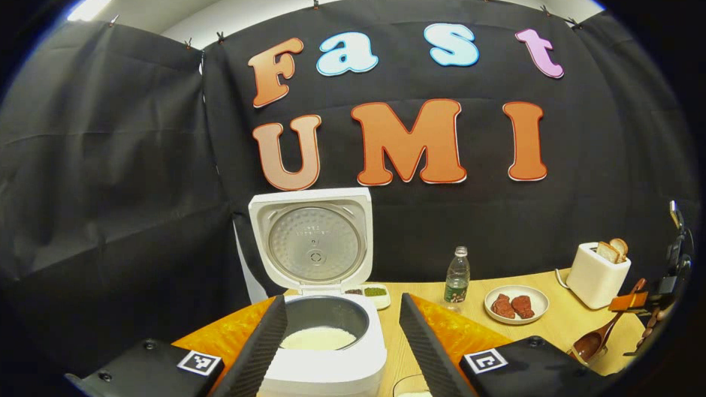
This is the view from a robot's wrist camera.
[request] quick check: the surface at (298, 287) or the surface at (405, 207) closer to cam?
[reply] the surface at (298, 287)
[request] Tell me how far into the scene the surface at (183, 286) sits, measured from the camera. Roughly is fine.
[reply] about 71 centimeters
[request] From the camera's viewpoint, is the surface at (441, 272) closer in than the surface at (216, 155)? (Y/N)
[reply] Y
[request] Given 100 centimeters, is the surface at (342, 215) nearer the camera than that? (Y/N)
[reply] Y
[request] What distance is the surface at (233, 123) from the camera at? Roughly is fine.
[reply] about 103 centimeters
